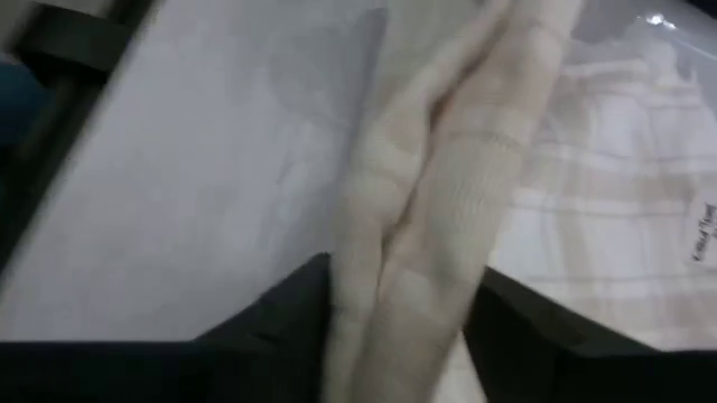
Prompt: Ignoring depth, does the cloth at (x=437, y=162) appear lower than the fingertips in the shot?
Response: No.

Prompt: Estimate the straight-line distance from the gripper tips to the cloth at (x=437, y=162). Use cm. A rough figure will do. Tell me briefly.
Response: 3 cm away.

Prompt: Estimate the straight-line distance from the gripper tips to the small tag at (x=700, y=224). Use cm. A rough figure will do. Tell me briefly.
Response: 24 cm away.

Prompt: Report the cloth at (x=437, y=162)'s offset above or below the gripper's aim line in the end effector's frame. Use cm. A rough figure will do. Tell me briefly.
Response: It's 3 cm up.

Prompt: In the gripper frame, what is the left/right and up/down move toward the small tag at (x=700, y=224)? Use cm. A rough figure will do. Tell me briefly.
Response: You'd move 21 cm right and 4 cm down.

